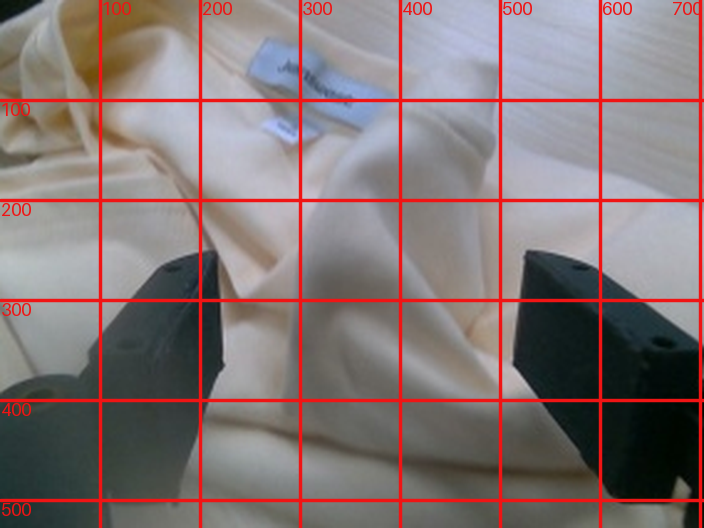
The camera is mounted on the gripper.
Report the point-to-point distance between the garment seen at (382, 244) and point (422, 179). 2.0 cm
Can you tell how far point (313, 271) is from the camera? 10.0 cm
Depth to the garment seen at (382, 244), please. 10.0 cm
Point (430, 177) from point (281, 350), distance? 5.4 cm
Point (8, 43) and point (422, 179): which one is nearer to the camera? point (422, 179)
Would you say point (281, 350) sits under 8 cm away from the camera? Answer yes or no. no
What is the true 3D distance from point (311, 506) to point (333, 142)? 9.9 cm
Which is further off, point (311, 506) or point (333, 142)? point (333, 142)
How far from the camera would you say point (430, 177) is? 11.2 cm
